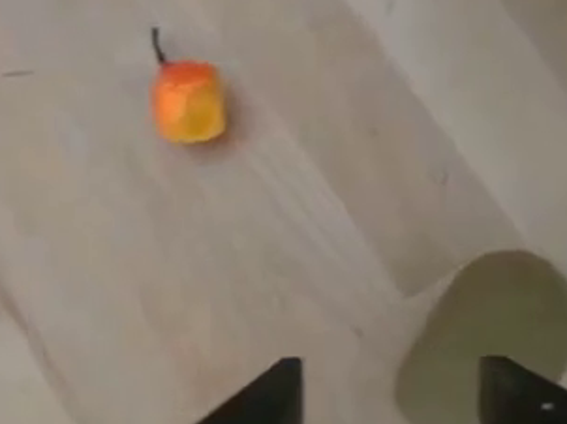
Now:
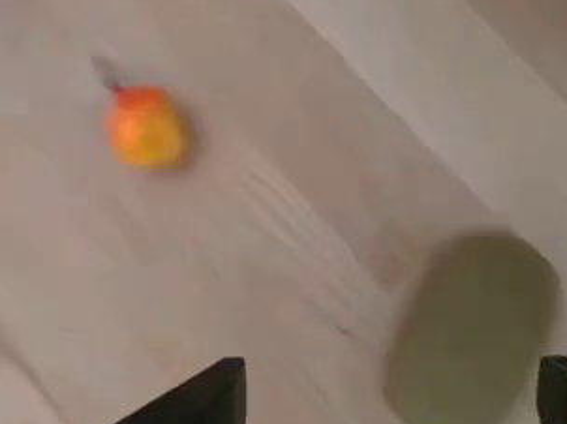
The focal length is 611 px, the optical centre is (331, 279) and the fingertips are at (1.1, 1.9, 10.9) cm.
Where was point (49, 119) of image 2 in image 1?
[89, 82]
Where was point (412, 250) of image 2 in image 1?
[438, 260]
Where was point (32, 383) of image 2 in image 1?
[29, 341]
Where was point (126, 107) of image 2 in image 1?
[174, 82]
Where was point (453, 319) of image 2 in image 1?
[473, 334]
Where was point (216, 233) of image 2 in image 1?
[242, 219]
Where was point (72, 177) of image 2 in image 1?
[103, 143]
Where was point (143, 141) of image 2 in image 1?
[188, 118]
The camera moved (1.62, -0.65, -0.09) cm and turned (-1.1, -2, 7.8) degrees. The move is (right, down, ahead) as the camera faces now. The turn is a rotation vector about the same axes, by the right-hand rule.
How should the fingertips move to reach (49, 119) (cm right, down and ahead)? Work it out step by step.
Same point in image 1: (89, 82)
Lens distortion: small
With the camera's turn undone = (89, 82) rotated by (1.1, 2, -7.8) degrees = (87, 105)
Disparity in x = 87 - 49 = 38 px
Pixels from centre = 87 - 331 = -244 px
Depth = (focal length * move right - pixels from centre * move ahead) / disparity = (611 * 1.62 - (-244) * (-0.09)) / 38 = (989.82 - 21.96) / 38 = 967.86 / 38 = 25.5 cm
Right of the camera: about -11.9 cm
Down from the camera: about -6.8 cm
From the fingertips = (right, down, depth) - fingertips = (-11.9, -6.8, 25.5) - (1.1, 1.9, 10.9) = (-13.0, -8.7, 14.6) cm
Between the fingers? no
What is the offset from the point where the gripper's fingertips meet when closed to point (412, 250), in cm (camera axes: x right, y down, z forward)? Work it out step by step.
Same point in image 1: (438, 260)
Lens distortion: small
With the camera's turn undone = (438, 260) rotated by (1.1, 2, -7.8) degrees = (456, 232)
Disparity in x = 456 - 412 = 44 px
Pixels from centre = 456 - 331 = 125 px
Depth = (focal length * move right - pixels from centre * move ahead) / disparity = (611 * 1.62 - 125 * (-0.09)) / 44 = (989.82 - (-11.25)) / 44 = 1001.07 / 44 = 22.8 cm
Right of the camera = (x - centre x) * depth / focal length = (412 - 331) * 22.8 / 611 = 3.0 cm
Down from the camera = (y - centre y) * depth / focal length = (250 - 279) * 22.8 / 611 = -1.1 cm
From the fingertips = (right, down, depth) - fingertips = (3.0, -1.1, 22.8) - (1.1, 1.9, 10.9) = (1.9, -3.0, 11.9) cm
Between the fingers? no
